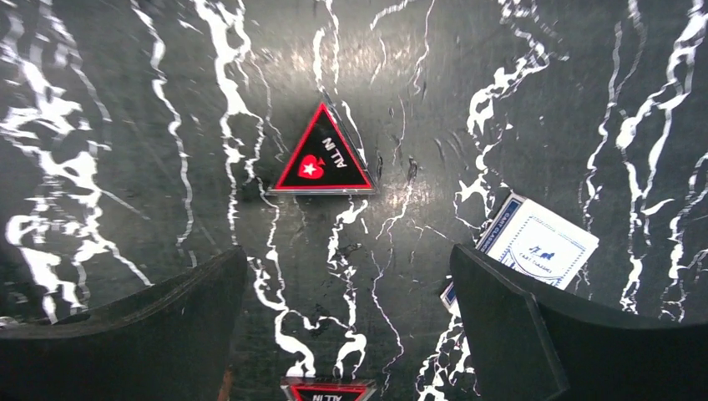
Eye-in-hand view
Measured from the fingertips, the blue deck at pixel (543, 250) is 15.7 cm away.
